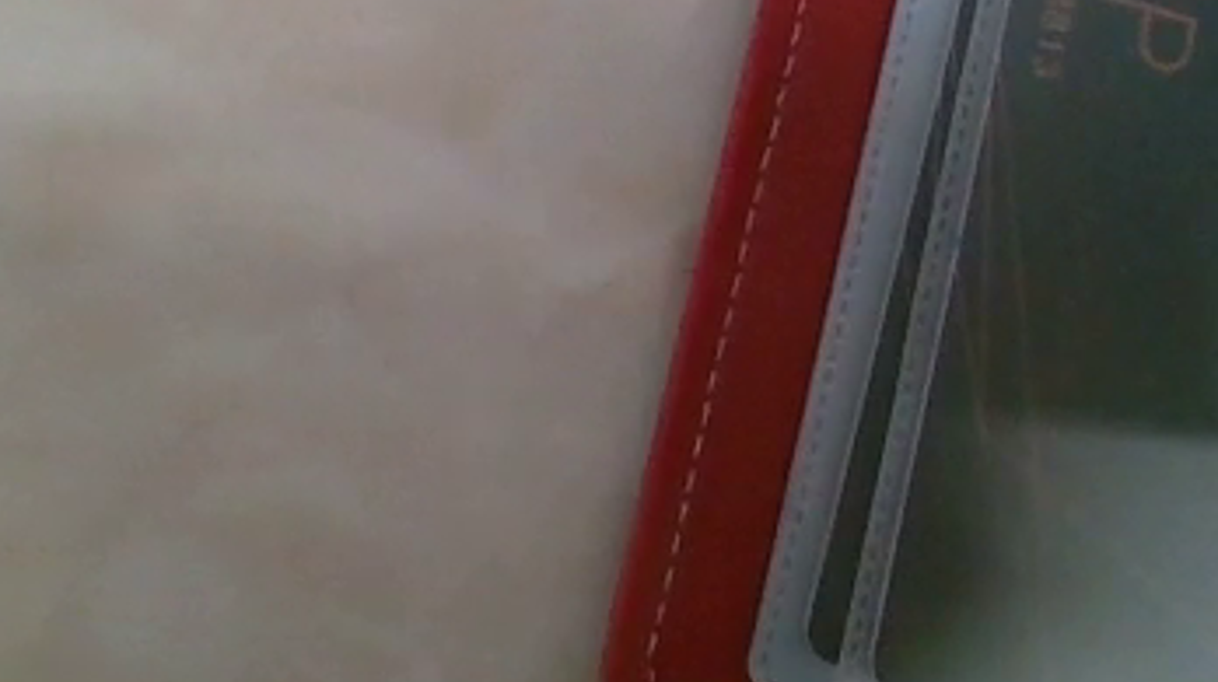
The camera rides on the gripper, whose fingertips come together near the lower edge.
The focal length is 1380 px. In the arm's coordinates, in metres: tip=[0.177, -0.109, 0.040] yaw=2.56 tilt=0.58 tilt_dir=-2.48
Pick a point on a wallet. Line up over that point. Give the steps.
Wallet: pixel (743, 358)
Spot straight below the gripper: (524, 570)
Error right in the picture ≈ 0.019 m
Error up in the picture ≈ 0.020 m
Picture right, in the arm's axes = (cos(yaw), sin(yaw)) = (cos(2.56), sin(2.56)) = (-0.836, 0.549)
Picture up, in the arm's axes = (-sin(yaw), cos(yaw)) = (-0.549, -0.836)
Move = error right × picture right + error up × picture up = 0.019 × (-0.836, 0.549) + 0.020 × (-0.549, -0.836) = (-0.027, -0.006) m
Goal = tip + move = (0.177, -0.109) + (-0.027, -0.006) = (0.150, -0.115) m
Distance to move = √((-0.027)² + (-0.006)²) = 0.028 m
Lined up already (within 0.02 m)? 0.028 ≥ 0.02, so no
